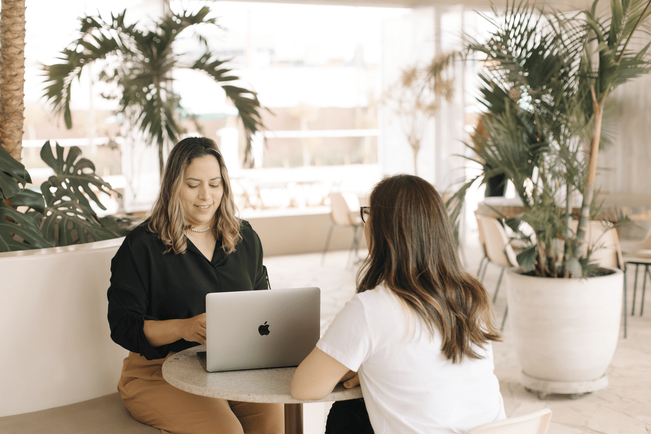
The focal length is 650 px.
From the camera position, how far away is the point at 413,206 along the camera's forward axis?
1.57 metres

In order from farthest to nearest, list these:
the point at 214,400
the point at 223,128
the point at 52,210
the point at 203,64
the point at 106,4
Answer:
the point at 223,128, the point at 106,4, the point at 203,64, the point at 52,210, the point at 214,400

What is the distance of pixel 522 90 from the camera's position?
363cm

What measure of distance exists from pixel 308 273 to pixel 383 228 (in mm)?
5337

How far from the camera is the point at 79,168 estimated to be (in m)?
3.34

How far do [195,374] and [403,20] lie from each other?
7736 millimetres

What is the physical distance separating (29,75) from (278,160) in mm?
3265

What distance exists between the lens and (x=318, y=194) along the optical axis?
8950 mm

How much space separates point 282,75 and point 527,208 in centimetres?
593

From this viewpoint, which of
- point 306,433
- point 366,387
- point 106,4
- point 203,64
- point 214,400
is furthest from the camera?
point 106,4

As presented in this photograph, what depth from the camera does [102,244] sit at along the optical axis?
8.28ft

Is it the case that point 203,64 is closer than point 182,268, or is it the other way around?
point 182,268

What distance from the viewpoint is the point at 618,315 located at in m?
3.48

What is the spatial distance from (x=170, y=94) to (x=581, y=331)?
4.37 meters

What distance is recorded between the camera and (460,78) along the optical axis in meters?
8.52

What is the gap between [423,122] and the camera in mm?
8581

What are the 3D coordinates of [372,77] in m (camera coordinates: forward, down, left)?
(9.14, -1.94, -0.66)

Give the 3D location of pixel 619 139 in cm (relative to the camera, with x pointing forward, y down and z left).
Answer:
(839, -98, -373)

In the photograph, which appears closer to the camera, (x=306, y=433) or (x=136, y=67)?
(x=306, y=433)

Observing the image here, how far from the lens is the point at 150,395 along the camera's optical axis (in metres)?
2.02

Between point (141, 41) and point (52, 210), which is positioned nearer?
point (52, 210)

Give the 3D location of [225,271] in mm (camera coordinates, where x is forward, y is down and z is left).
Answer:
(2234, 187, 343)

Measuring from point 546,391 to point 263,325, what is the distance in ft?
7.63
